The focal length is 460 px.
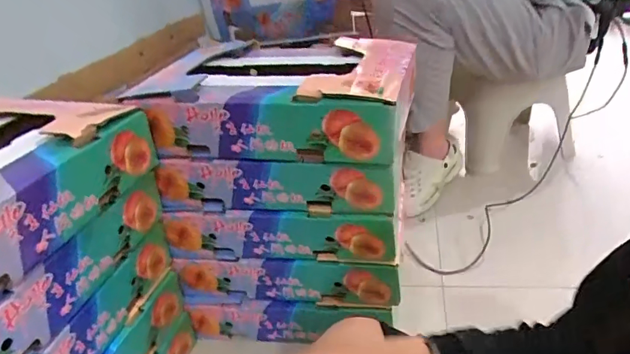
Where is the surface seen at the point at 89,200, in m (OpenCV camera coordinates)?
(-0.275, 0.028, 0.576)

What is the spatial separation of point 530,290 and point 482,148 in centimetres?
46.2

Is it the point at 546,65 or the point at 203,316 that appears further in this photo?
the point at 546,65

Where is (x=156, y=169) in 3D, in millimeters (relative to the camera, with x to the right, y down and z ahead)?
(-235, -11, 694)

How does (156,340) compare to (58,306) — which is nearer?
(58,306)

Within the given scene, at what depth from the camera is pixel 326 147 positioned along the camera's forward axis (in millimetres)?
629

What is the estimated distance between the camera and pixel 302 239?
0.739 metres

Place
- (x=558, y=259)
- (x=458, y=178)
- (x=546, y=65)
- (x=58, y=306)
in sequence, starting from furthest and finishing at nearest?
1. (x=558, y=259)
2. (x=458, y=178)
3. (x=546, y=65)
4. (x=58, y=306)

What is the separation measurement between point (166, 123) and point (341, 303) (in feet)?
1.344

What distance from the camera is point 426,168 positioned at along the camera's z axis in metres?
1.157

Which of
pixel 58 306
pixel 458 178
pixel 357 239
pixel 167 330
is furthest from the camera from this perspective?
pixel 458 178

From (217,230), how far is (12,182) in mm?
319

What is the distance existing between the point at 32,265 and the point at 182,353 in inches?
15.64

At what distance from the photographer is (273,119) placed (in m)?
0.626

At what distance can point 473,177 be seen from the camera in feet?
4.213

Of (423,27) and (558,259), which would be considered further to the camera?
(558,259)

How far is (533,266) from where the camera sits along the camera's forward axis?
1.477 metres

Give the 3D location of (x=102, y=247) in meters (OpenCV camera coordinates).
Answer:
(-0.279, 0.093, 0.618)

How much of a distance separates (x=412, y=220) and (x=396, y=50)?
0.492 metres

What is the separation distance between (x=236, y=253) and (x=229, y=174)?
0.160 m

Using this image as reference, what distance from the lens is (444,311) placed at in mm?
912

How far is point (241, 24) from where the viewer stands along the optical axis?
1709mm

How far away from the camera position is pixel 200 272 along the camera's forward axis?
817mm
